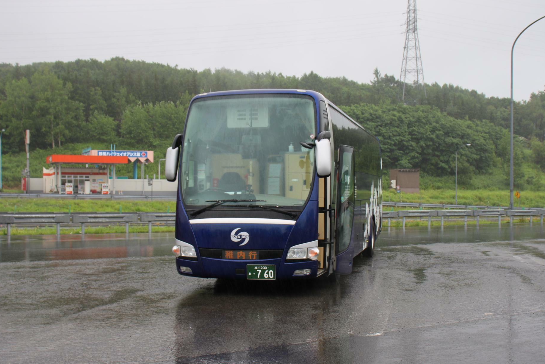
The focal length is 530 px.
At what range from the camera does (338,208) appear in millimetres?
8732

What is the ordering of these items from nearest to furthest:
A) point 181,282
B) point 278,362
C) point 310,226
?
point 278,362 < point 310,226 < point 181,282

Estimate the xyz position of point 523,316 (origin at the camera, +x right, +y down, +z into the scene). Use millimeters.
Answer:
(3395, 1815, 7070)

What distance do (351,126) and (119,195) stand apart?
142 feet

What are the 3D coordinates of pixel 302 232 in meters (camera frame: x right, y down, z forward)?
(0.44, 0.74, 7.69)

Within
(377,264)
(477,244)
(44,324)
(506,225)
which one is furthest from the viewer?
(506,225)

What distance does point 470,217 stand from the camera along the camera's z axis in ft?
109

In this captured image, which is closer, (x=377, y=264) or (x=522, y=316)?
(x=522, y=316)

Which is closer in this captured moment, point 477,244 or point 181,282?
point 181,282

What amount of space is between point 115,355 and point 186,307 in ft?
7.63

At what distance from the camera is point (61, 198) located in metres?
42.9

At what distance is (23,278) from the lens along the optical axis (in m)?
9.99

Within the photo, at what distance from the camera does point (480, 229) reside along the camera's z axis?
25.7 meters

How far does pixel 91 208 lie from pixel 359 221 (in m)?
30.5

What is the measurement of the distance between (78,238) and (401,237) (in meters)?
12.2

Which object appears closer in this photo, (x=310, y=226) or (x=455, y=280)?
(x=310, y=226)

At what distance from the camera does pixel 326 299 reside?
8.20 metres

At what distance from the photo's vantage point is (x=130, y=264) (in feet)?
39.1

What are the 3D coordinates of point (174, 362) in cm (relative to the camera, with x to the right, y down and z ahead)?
(-93, 172, 501)

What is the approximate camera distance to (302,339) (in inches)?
231

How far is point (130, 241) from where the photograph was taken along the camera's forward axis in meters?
18.1

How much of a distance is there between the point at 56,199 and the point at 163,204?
29.6 ft

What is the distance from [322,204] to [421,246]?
9523 millimetres
